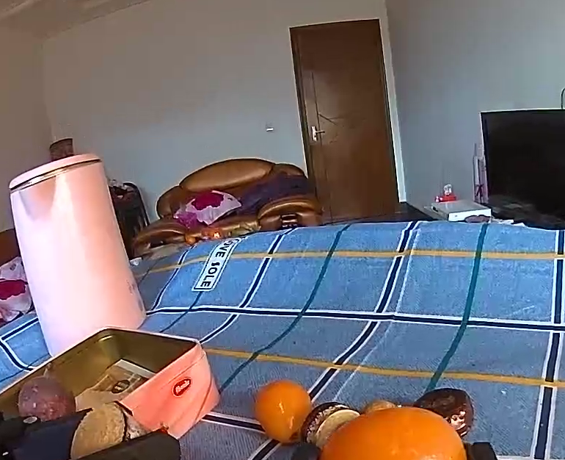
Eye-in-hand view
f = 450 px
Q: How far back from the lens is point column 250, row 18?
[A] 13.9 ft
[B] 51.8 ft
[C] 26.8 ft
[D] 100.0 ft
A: [A] 13.9 ft
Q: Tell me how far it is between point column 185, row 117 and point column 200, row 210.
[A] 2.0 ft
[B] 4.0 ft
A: [B] 4.0 ft
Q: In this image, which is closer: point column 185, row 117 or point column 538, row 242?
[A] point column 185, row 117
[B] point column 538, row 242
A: [B] point column 538, row 242
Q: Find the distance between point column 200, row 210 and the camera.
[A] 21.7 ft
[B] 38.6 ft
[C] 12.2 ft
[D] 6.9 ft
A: [C] 12.2 ft
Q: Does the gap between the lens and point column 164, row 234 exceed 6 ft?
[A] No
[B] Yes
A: [B] Yes
